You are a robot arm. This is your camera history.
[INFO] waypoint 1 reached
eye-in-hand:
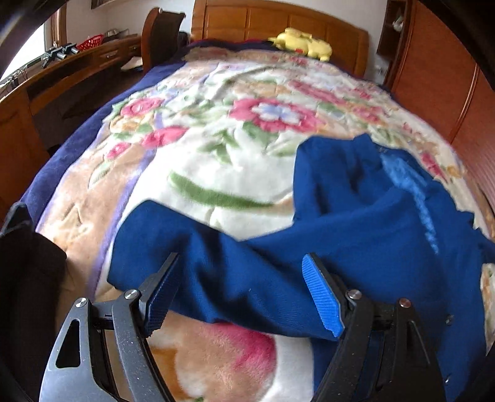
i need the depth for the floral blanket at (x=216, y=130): 289 millimeters
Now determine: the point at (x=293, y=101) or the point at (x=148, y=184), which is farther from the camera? The point at (x=293, y=101)
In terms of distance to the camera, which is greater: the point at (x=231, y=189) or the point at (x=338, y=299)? The point at (x=231, y=189)
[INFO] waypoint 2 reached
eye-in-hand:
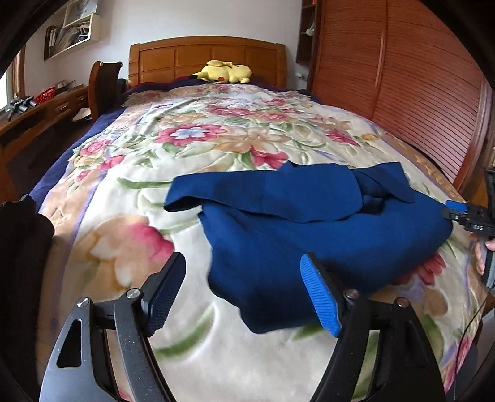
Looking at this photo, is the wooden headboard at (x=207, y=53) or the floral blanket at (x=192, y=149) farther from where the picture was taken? The wooden headboard
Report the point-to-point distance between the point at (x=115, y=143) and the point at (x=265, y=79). 1535 millimeters
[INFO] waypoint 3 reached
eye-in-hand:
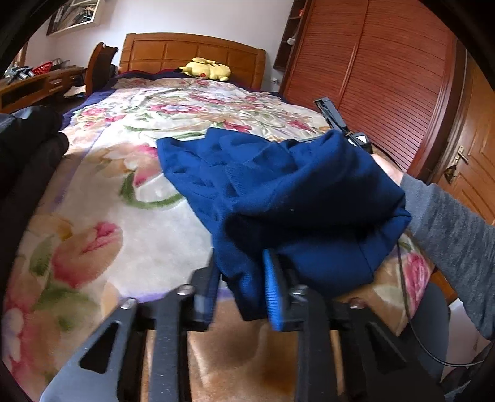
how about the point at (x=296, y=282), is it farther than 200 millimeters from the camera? No
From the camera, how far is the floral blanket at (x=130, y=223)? 173 millimeters
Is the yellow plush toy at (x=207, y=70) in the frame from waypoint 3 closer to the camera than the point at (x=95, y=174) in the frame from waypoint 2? No
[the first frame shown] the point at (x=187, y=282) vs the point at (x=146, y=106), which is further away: The point at (x=146, y=106)
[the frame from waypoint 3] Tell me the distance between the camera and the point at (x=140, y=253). 148 millimeters
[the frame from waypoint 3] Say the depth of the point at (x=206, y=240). 183 millimeters
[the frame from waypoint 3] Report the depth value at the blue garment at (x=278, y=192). 106 millimeters
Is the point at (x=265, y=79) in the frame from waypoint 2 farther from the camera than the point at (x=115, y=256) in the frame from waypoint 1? Yes
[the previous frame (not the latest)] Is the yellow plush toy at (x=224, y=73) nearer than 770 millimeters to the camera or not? No
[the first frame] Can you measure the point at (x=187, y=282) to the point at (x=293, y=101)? 475 millimeters
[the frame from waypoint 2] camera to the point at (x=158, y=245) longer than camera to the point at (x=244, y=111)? No
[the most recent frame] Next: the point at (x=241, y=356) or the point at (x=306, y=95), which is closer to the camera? The point at (x=241, y=356)
